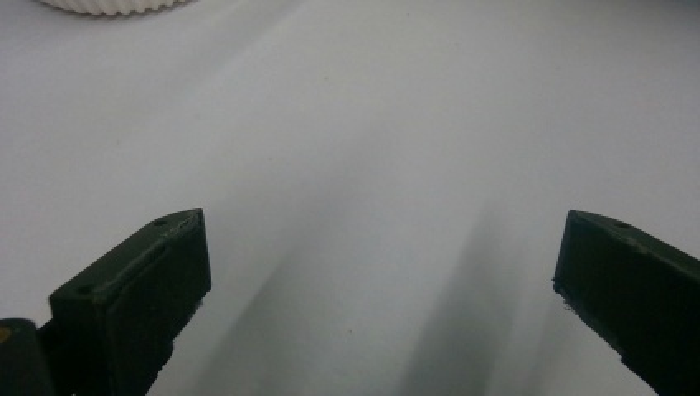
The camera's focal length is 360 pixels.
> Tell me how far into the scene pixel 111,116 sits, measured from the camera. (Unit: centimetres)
The depth of pixel 111,116 is 15.2 centimetres.
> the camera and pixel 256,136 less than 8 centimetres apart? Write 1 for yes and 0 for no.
0
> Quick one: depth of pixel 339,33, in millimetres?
Along the camera's viewing axis, pixel 339,33 is 186 millimetres out.
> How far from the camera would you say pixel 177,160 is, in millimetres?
Measured from the camera, pixel 177,160 is 143 millimetres away.
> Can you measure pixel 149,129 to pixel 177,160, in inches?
The distance from pixel 149,129 to pixel 177,160 is 0.9 inches.
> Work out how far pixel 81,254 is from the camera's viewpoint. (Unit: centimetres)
The distance from the camera to pixel 81,254 is 12.2 centimetres.
